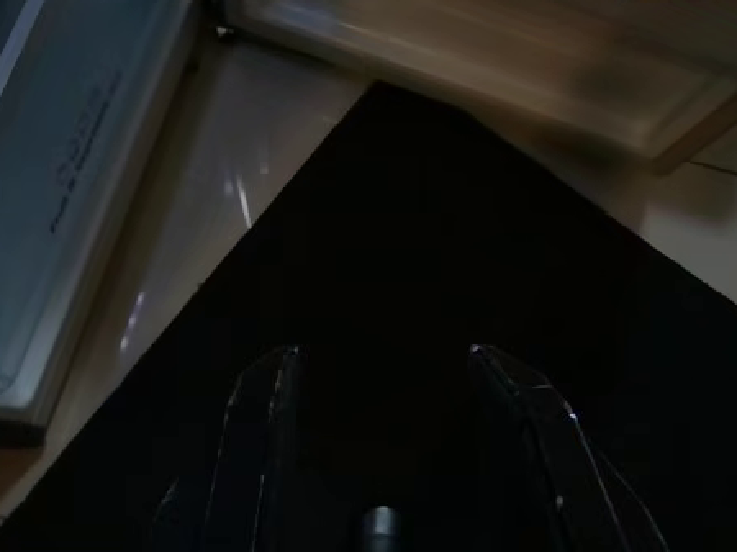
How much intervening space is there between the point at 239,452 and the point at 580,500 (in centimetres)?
3.9

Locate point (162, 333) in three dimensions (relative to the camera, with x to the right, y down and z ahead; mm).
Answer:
(-217, 60, 680)

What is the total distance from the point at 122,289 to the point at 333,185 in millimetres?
262

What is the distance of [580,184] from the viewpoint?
79.6 centimetres

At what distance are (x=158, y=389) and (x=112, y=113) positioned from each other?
281 mm

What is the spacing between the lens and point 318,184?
0.759 meters

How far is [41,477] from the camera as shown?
62.3cm

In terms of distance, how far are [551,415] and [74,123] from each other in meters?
0.592

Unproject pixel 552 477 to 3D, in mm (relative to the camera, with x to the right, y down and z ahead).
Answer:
(21, 23, 75)

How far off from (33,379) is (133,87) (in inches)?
12.07

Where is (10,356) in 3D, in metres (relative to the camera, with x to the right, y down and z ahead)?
(-0.322, 0.072, 0.569)

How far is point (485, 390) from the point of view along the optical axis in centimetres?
10.0

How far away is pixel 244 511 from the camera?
0.226 ft

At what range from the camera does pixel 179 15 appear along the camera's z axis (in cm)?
70.2

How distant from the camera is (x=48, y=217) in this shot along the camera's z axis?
576 mm

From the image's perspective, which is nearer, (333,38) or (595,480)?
(595,480)

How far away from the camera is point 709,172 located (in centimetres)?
82.1

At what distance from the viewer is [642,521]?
0.236ft

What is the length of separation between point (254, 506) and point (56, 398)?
654mm

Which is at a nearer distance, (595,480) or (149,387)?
(595,480)

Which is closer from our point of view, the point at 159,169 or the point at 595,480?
the point at 595,480
